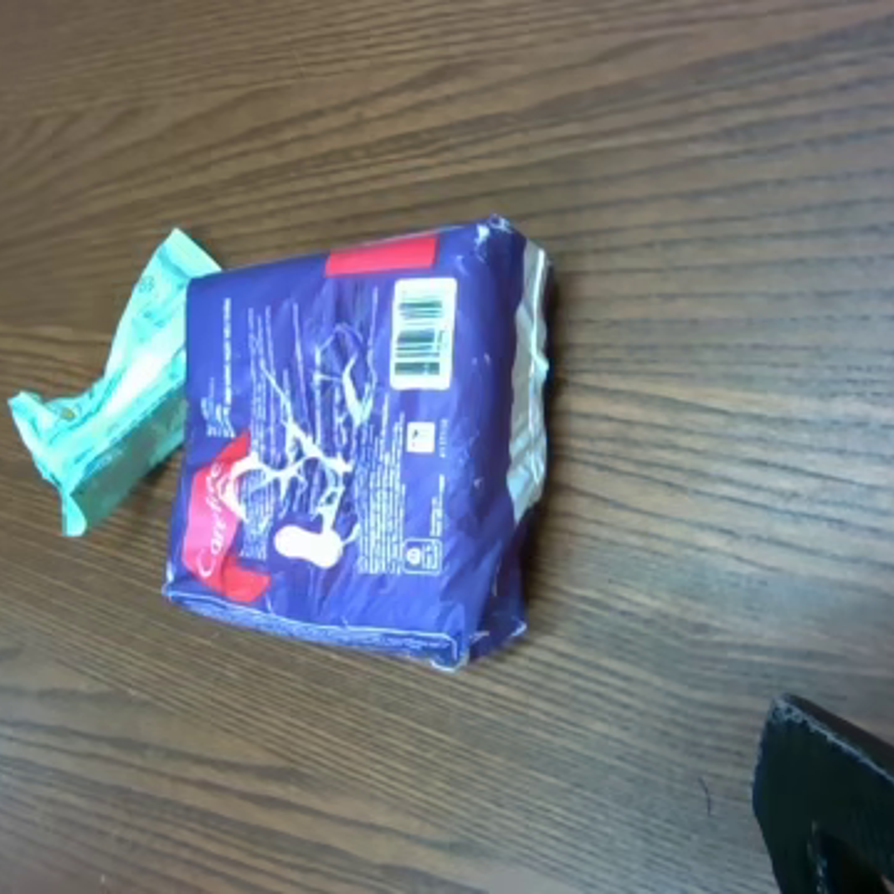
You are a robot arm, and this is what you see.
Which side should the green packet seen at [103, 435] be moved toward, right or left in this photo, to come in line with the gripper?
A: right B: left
A: right
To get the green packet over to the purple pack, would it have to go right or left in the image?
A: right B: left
A: right
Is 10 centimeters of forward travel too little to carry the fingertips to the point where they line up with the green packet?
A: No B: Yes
B: Yes
